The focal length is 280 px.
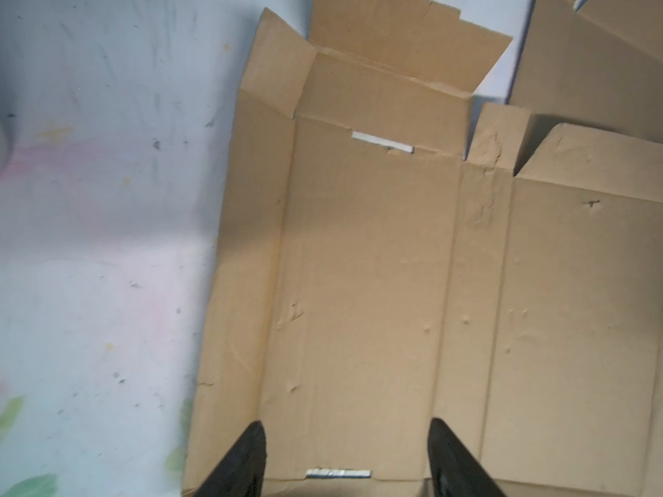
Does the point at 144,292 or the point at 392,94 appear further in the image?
the point at 392,94

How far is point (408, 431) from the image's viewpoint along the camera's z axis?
24.0 centimetres

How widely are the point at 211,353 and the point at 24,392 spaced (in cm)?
13.3

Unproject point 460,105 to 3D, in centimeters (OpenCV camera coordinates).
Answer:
(12.4, -12.6, 27.1)

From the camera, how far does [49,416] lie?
0.201m

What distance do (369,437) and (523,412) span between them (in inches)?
6.34

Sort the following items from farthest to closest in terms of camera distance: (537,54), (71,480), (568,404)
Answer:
(537,54) → (568,404) → (71,480)

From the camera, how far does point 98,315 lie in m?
0.212

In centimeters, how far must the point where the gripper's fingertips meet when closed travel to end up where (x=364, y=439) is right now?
17.7

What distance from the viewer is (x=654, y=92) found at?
310 millimetres

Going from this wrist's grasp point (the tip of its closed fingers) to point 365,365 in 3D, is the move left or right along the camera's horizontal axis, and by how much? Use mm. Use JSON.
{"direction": "right", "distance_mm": 27}

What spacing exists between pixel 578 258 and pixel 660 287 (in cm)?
11.8

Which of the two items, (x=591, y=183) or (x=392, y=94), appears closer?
(x=392, y=94)

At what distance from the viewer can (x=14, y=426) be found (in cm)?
19.8

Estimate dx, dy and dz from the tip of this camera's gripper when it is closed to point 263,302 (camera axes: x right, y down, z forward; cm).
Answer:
(-5.8, -1.6, 13.8)

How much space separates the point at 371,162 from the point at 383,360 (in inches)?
6.48

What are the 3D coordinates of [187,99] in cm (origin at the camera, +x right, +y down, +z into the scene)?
(-11.2, -10.8, 23.3)

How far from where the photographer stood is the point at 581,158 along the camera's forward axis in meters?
0.289

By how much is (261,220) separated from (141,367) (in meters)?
0.138

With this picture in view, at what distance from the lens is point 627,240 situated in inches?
11.50

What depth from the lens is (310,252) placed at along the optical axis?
0.239 m

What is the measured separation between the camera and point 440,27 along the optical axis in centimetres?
22.6

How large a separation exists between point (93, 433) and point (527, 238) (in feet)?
1.327

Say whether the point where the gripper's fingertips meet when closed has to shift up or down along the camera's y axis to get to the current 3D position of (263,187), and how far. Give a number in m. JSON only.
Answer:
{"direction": "up", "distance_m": 0.103}

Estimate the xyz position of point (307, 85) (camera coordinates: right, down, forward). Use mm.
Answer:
(-20, -128, 249)

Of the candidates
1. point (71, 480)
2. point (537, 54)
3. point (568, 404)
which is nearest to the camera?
point (71, 480)

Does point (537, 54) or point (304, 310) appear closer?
point (304, 310)
